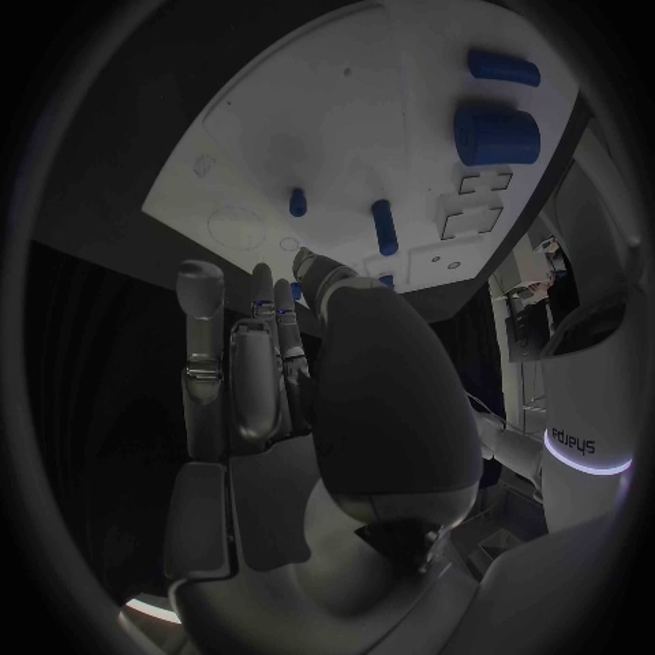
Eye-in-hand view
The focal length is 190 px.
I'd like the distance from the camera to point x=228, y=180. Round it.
0.12 meters
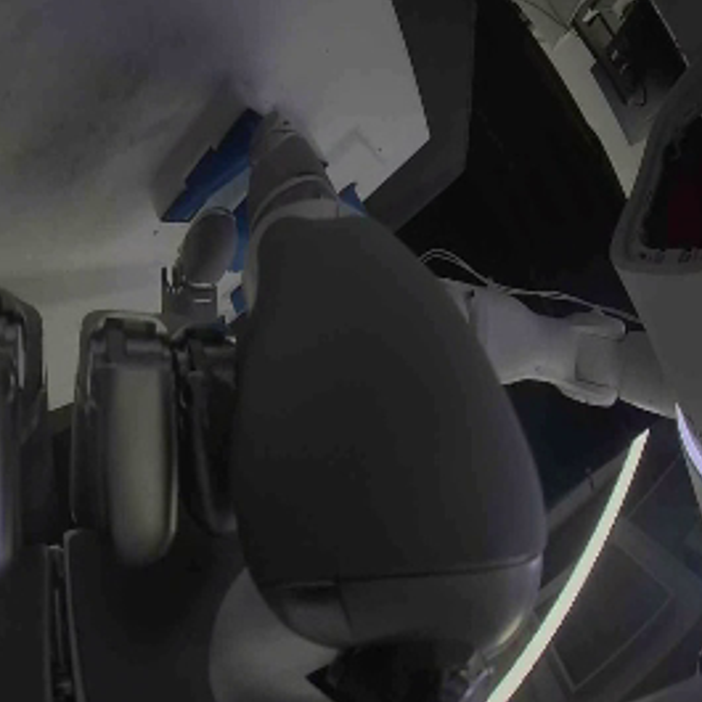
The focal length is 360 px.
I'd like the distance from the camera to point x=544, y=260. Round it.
1.27 meters
